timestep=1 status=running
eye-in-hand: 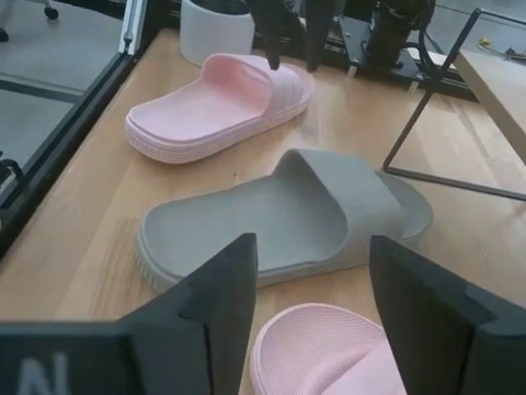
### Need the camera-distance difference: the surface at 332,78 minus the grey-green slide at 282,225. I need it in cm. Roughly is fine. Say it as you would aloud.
twenty-six centimetres

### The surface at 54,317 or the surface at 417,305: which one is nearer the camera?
the surface at 417,305

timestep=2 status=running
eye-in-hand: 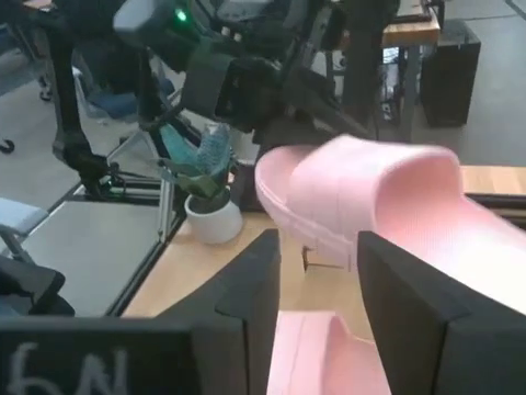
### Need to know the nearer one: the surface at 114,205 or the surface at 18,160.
the surface at 114,205

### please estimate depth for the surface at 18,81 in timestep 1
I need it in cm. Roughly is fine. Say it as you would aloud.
one hundred seventy-six centimetres

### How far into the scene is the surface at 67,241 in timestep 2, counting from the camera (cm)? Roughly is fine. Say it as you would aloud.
two hundred twenty-six centimetres

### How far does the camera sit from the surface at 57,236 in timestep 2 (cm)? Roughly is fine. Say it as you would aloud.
two hundred thirty-two centimetres

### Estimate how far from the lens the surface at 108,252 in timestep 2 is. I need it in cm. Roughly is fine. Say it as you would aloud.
two hundred eleven centimetres

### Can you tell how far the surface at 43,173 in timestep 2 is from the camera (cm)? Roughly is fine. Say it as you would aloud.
three hundred five centimetres

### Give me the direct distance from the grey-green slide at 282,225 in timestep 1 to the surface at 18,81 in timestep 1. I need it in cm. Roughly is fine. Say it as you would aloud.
one hundred ninety-eight centimetres

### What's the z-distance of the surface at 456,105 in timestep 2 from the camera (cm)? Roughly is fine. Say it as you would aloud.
two hundred forty-nine centimetres

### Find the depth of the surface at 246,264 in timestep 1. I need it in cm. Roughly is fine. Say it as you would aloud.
eight centimetres

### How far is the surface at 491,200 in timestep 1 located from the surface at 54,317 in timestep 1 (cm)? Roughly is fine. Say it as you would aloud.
forty-five centimetres

